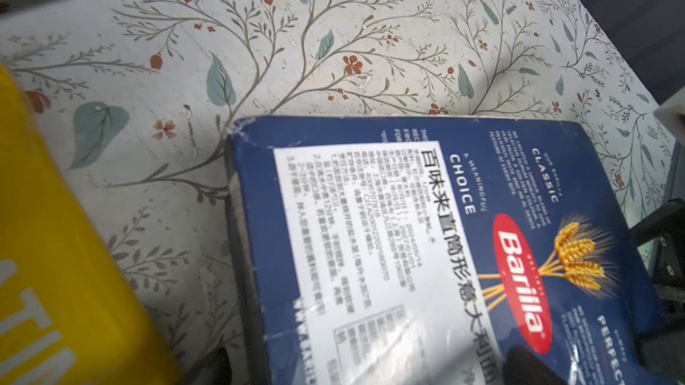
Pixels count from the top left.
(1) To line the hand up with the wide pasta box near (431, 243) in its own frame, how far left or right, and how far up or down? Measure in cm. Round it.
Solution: right 2 centimeters and up 3 centimeters
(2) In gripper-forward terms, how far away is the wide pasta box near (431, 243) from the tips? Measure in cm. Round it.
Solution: 2 centimeters
